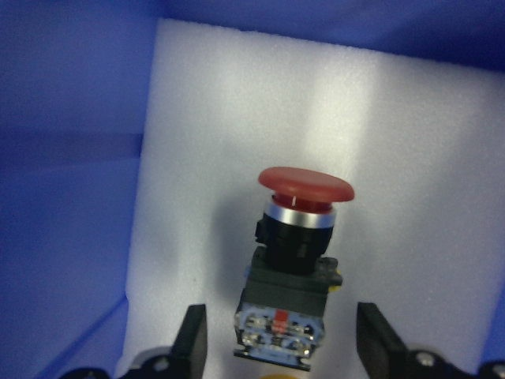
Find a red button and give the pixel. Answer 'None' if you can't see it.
(304, 237)
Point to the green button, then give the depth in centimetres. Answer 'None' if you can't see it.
None
